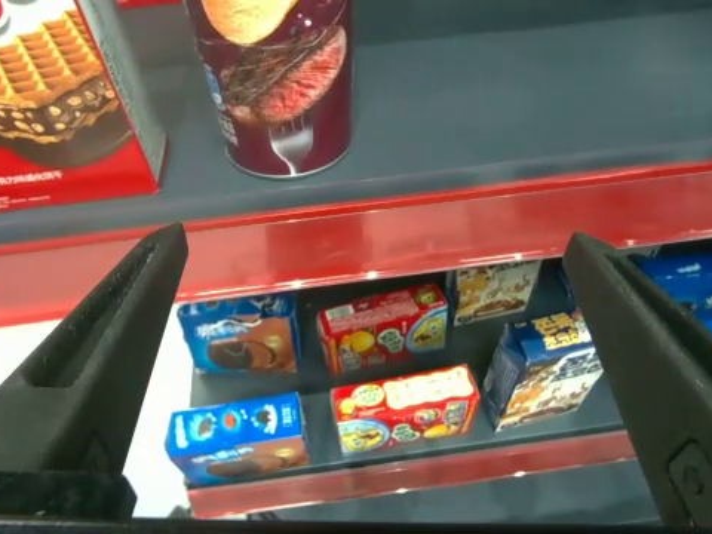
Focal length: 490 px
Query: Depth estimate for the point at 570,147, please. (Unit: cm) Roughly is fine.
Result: Its depth is about 22 cm.
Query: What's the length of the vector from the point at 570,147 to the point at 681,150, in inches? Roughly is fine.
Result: Estimated: 2 in.
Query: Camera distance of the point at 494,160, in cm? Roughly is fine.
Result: 22 cm, roughly.
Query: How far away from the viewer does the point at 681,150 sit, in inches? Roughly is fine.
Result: Maybe 9 in.
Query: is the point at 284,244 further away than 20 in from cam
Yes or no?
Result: No.
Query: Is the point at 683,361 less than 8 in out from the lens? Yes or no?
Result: Yes.
